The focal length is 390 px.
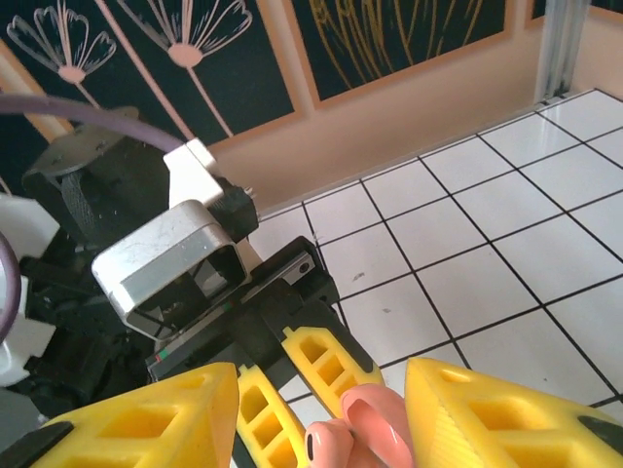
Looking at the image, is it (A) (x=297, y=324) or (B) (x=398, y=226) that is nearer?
(A) (x=297, y=324)

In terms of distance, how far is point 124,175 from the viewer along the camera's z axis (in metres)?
0.192

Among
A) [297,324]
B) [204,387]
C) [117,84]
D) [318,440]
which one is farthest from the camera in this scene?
[117,84]

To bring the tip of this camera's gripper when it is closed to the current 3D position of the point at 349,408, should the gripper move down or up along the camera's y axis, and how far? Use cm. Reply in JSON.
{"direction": "down", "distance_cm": 2.2}

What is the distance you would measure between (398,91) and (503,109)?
214 millimetres

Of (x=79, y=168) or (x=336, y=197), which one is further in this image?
(x=336, y=197)

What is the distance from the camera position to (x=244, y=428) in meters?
0.144

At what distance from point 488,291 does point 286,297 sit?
0.332m

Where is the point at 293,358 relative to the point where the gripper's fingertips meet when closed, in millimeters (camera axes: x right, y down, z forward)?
(-9, 15, 65)

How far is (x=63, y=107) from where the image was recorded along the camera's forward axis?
0.142m

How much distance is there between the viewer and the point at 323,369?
155 mm

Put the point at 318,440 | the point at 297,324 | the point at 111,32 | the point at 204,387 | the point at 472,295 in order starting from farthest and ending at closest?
the point at 111,32
the point at 472,295
the point at 297,324
the point at 318,440
the point at 204,387

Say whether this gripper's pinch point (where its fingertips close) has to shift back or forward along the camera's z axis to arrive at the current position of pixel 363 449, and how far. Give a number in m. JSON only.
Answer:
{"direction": "forward", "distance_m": 0.036}

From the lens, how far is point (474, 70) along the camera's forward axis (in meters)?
0.628

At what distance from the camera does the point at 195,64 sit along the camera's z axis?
1.731ft

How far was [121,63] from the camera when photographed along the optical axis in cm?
50.5

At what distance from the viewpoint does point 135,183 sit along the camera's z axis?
7.75 inches

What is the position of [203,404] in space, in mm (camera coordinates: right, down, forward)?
(-19, 30, 69)

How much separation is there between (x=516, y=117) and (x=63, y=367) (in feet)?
2.279

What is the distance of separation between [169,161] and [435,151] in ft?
1.789

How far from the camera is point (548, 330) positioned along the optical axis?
38.1 centimetres

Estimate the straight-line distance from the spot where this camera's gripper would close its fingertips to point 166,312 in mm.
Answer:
64

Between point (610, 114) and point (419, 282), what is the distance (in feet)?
1.307

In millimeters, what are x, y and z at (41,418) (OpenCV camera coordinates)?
(-342, 229, 482)

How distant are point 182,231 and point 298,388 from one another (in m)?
0.338

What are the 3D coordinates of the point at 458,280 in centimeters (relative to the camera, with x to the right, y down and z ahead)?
(17.2, 4.9, 44.9)

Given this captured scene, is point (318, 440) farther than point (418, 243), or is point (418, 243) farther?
point (418, 243)
